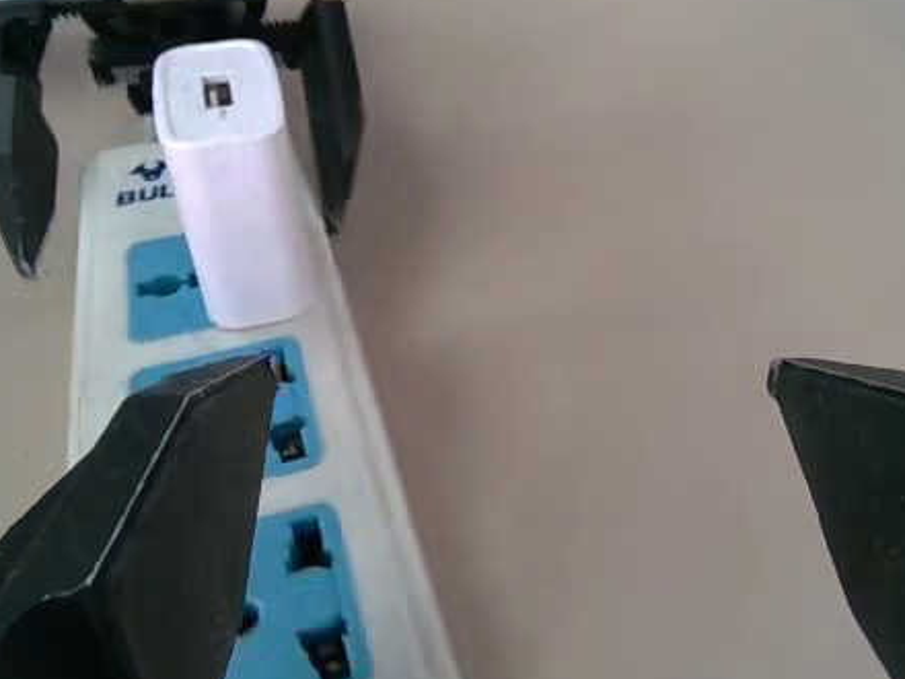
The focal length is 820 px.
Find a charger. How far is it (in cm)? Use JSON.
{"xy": [219, 112], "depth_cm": 14.9}
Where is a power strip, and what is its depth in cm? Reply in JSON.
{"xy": [342, 618], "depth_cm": 12.9}
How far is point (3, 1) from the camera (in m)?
0.202
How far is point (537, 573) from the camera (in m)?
0.166
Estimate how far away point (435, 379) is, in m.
0.201
